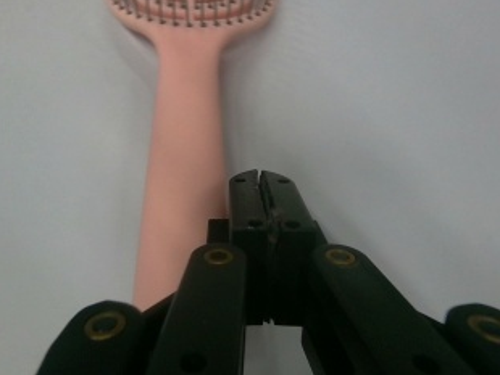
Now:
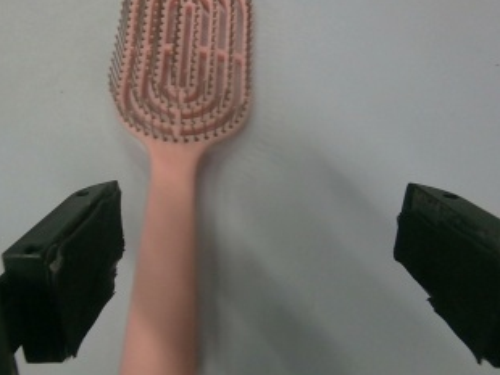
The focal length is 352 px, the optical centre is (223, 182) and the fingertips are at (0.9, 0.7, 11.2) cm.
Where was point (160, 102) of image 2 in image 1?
out of view
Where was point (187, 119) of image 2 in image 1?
[203, 4]
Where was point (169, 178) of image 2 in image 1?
[185, 64]
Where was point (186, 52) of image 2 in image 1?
out of view
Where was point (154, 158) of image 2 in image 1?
[162, 47]
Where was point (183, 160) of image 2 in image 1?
[200, 47]
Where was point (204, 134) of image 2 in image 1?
[225, 19]
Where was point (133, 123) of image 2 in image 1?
[132, 10]
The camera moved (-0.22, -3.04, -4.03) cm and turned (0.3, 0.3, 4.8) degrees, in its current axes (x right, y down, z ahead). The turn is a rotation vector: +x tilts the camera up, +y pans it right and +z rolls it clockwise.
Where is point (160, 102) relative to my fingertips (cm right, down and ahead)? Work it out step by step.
Match in image 1: out of view, so can't triangulate
Depth by eye: about 17.1 cm
Right of the camera = (x - centre x) * depth / focal length = (160 - 223) * 17.1 / 352 = -3.1 cm
Down from the camera = (y - centre y) * depth / focal length = (102 - 182) * 17.1 / 352 = -3.9 cm
Offset = (right, down, depth) - fingertips = (-3.1, -3.9, 17.1) - (0.9, 0.7, 11.2) = (-4.0, -4.6, 5.9) cm
If I closed now, would that point be between the fingertips? no
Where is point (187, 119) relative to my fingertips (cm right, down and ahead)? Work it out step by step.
Match in image 1: (203, 4)
Lens distortion: small
Without the rotation = (203, 4) rotated by (-0.3, -0.3, -4.8) degrees = (186, 9)
Disparity in y = 9 - 119 = -110 px
Pixels from centre = 9 - 182 = -173 px
Depth = (focal length * move down - pixels from centre * move ahead) / disparity = (352 * (-3.04) - (-173) * (-4.03)) / (-110) = (-1070.08 - 697.19) / (-110) = -1767.27 / (-110) = 16.1 cm
Right of the camera = (x - centre x) * depth / focal length = (187 - 223) * 16.1 / 352 = -1.6 cm
Down from the camera = (y - centre y) * depth / focal length = (119 - 182) * 16.1 / 352 = -2.9 cm
Offset = (right, down, depth) - fingertips = (-1.6, -2.9, 16.1) - (0.9, 0.7, 11.2) = (-2.5, -3.6, 4.9) cm
If I closed now, would that point be between the fingertips? no
